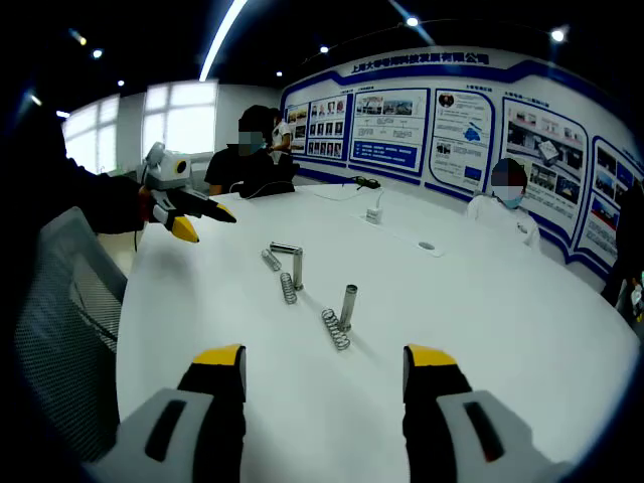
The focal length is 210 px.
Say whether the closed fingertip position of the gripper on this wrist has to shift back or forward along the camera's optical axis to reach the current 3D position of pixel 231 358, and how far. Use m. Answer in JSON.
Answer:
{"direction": "back", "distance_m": 0.043}

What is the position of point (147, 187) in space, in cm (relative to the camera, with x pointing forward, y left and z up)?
(25.2, 29.9, 10.3)

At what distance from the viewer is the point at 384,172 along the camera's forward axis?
97.15 inches

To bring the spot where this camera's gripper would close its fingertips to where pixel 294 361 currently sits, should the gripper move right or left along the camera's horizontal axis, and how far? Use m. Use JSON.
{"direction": "left", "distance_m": 0.034}

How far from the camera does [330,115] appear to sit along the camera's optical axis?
2947 mm

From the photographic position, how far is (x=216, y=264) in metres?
0.321

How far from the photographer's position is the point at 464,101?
1364 mm

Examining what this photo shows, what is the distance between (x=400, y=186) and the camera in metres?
2.344

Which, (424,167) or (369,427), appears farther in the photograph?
(424,167)

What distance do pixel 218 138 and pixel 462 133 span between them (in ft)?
14.750

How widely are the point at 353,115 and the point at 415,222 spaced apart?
2.686 meters

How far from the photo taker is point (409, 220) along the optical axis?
627mm

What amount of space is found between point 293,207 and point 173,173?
1.328 feet

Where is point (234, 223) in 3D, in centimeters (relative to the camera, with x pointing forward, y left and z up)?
(48.8, 22.2, 6.1)

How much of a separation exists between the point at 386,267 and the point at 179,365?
34.0cm

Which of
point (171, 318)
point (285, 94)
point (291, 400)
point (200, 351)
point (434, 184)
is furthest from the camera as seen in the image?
point (285, 94)

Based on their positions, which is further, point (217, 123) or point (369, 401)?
point (217, 123)

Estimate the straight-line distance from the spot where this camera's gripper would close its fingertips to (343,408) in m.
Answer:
0.074

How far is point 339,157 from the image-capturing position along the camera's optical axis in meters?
3.030

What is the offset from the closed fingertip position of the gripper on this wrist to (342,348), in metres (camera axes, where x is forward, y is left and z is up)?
(0.072, -0.014, -0.039)

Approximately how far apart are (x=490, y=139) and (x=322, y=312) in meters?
2.157

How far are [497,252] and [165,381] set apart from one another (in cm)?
77.2

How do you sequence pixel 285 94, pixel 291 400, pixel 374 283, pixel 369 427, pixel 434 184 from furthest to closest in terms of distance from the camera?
pixel 285 94 > pixel 434 184 > pixel 374 283 > pixel 291 400 > pixel 369 427

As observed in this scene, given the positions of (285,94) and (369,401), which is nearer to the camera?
(369,401)

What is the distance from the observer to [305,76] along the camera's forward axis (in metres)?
3.217

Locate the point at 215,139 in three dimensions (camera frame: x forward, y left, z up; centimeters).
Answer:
(375.0, 239.0, 239.3)

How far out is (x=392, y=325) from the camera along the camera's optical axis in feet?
0.770
